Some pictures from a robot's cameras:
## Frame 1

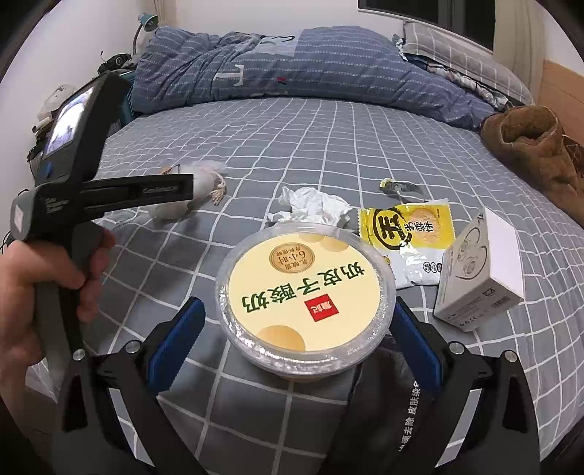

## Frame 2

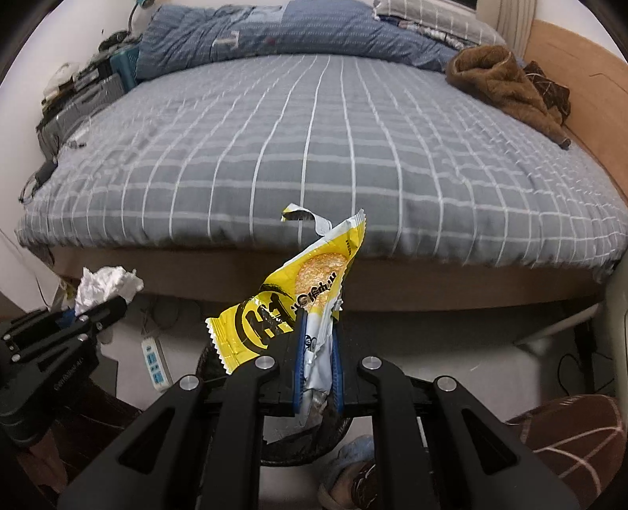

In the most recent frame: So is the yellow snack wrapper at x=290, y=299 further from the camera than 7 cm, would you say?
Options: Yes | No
Yes
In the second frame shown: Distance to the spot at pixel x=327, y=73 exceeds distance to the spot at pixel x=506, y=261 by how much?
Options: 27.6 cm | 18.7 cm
27.6 cm
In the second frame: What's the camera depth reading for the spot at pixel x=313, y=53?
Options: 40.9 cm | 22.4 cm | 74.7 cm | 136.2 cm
74.7 cm
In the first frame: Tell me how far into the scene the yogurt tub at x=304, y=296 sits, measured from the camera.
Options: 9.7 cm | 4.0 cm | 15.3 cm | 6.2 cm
9.7 cm
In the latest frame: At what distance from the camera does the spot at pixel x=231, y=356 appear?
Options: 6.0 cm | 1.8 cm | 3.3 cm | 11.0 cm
11.0 cm
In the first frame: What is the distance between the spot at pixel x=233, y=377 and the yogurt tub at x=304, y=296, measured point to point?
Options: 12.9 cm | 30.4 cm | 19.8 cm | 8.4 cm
8.4 cm
